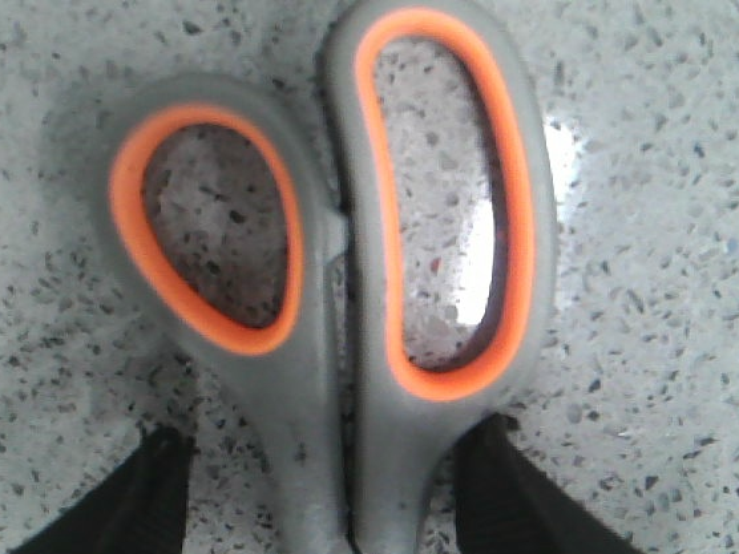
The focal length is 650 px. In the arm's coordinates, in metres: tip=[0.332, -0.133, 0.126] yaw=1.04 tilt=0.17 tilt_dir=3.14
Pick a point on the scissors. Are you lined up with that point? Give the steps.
Scissors: at (351, 550)
Spot straight below the gripper: (325, 478)
Offset right in the picture ≈ 0.005 m
Offset up in the picture ≈ -0.014 m
Picture right, in the arm's axes = (cos(yaw), sin(yaw)) = (cos(1.04), sin(1.04)) = (0.506, 0.862)
Picture up, in the arm's axes = (-sin(yaw), cos(yaw)) = (-0.862, 0.506)
Move = offset right × picture right + offset up × picture up = 0.005 × (0.506, 0.862) + (-0.014) × (-0.862, 0.506) = (0.015, -0.003) m
New position = tip + move = (0.332, -0.133) + (0.015, -0.003) = (0.347, -0.136) m
Distance to move = √(0.015² + (-0.003)²) = 0.015 m
Lined up (within 0.02 m)? 0.015 < 0.02, so yes
